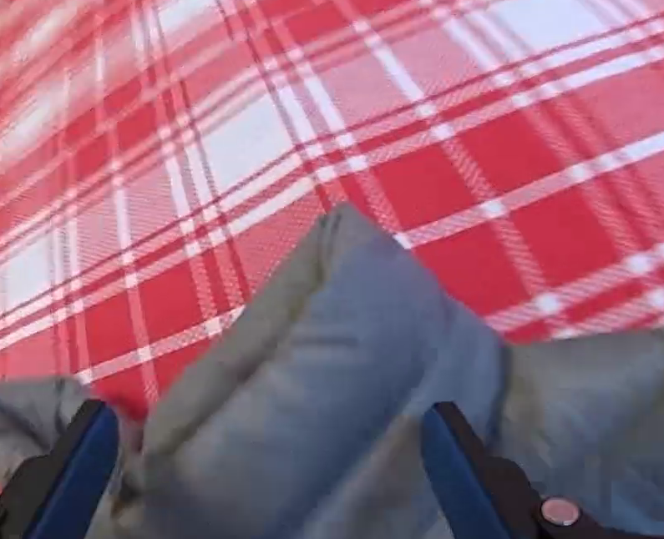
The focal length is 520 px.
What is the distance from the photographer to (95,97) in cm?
30.3

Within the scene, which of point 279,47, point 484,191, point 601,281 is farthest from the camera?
point 279,47

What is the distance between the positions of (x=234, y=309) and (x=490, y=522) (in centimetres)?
13.8

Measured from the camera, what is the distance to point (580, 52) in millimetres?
181

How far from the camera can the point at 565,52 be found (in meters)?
0.184

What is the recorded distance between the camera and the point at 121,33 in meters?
0.330

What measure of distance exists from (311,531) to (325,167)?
0.456 ft

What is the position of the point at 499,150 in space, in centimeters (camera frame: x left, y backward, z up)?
(-6.2, -17.9, 4.3)

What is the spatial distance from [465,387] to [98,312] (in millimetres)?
173

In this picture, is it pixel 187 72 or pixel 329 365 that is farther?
pixel 187 72

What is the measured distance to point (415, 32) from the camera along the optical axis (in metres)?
0.217

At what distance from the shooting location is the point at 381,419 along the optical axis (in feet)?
0.395

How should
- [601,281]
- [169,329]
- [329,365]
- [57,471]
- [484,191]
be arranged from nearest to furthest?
[57,471]
[329,365]
[601,281]
[484,191]
[169,329]

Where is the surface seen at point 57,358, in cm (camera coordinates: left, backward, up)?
(13.3, -22.2, -4.4)

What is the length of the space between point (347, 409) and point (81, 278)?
0.179m

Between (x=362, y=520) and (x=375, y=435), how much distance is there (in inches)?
0.90

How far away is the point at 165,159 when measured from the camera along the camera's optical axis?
246mm

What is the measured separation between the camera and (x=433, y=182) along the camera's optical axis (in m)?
0.184

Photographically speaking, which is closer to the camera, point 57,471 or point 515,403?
point 57,471

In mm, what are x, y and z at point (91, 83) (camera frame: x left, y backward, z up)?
(166, -315, 133)

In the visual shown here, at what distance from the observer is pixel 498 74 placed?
0.192 meters

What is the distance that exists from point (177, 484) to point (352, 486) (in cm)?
4.3

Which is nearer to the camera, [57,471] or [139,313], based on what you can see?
[57,471]
